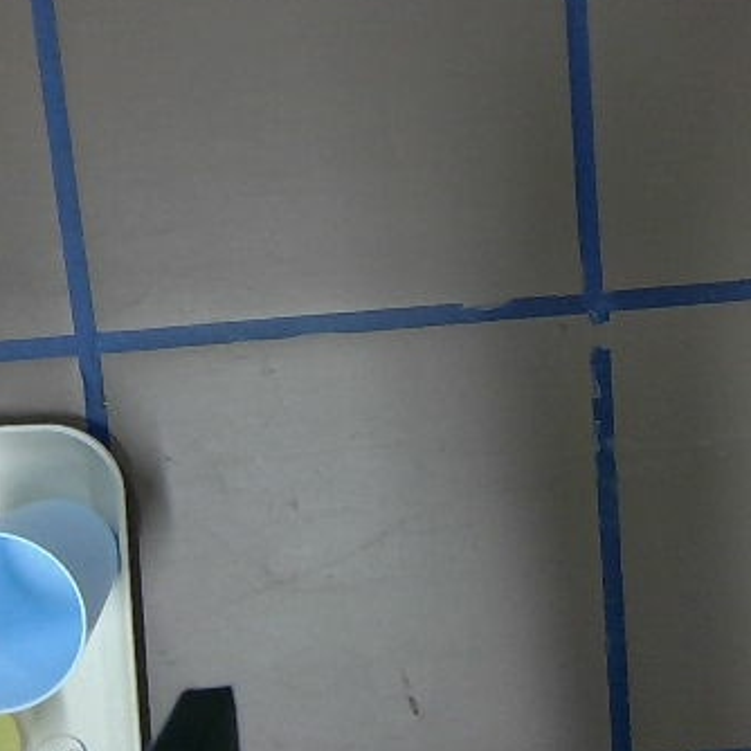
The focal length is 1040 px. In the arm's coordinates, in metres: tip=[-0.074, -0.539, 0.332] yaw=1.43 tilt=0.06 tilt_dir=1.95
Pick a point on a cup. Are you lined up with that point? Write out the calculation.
Cup: at (1, 601)
Where the gripper would land: (465, 390)
Error right in the image ≈ -0.217 m
Error up in the image ≈ -0.089 m
Image right, in the arm's axes = (cos(yaw), sin(yaw)) = (cos(1.43), sin(1.43)) = (0.140, 0.990)
Image up, in the arm's axes = (-sin(yaw), cos(yaw)) = (-0.990, 0.140)
Move = error right × image right + error up × image up = -0.217 × (0.140, 0.990) + (-0.089) × (-0.990, 0.140) = (0.058, -0.227) m
Goal = tip + move = (-0.074, -0.539) + (0.058, -0.227) = (-0.016, -0.766) m
Distance to move = √(0.058² + (-0.227)²) = 0.234 m
Lined up (within 0.02 m)? 0.234 ≥ 0.02, so no
